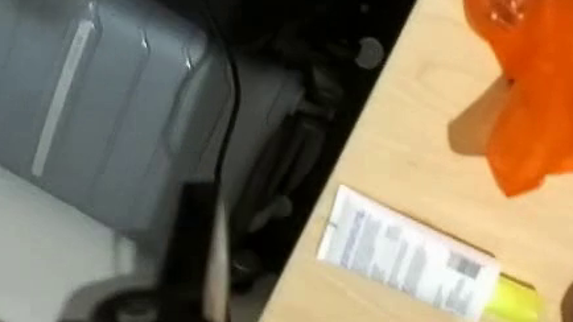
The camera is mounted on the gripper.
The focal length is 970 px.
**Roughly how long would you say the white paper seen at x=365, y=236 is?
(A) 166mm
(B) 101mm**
(B) 101mm

